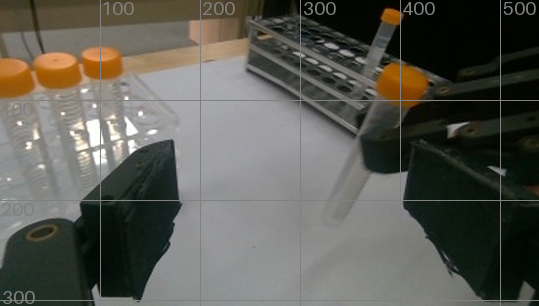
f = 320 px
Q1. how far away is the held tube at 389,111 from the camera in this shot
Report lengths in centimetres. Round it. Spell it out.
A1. fifteen centimetres

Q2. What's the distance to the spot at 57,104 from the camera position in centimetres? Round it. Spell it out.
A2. seventeen centimetres

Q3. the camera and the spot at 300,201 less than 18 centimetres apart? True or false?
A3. false

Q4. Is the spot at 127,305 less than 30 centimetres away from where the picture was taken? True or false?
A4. true

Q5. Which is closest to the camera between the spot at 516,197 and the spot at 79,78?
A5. the spot at 516,197

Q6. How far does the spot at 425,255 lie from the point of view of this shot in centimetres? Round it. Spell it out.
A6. twenty-six centimetres

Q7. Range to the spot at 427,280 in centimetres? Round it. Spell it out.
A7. twenty-four centimetres

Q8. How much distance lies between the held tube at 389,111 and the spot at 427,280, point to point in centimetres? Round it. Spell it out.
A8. sixteen centimetres

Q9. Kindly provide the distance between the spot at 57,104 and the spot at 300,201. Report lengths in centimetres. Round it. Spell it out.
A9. twenty centimetres

